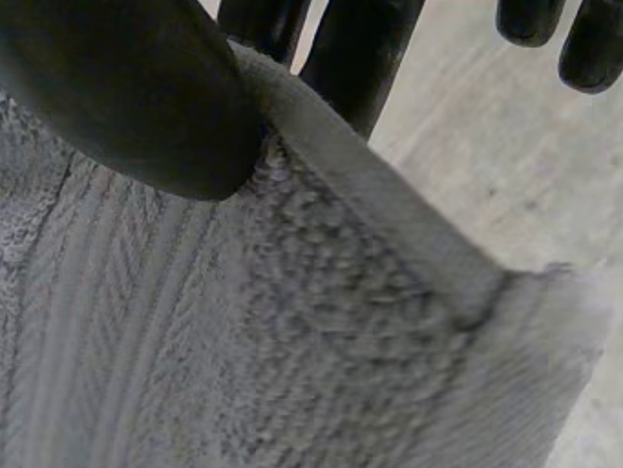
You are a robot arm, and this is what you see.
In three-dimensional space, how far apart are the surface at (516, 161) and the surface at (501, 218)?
approx. 5.3 centimetres
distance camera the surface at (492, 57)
approx. 67.7 centimetres
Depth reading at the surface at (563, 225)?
approx. 62.3 centimetres
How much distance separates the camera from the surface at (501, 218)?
approx. 65.3 centimetres
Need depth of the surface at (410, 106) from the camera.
approx. 71.6 centimetres
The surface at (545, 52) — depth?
approx. 65.0 centimetres
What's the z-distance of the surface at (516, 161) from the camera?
approx. 65.2 centimetres
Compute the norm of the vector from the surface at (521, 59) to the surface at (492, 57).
approx. 2.8 centimetres
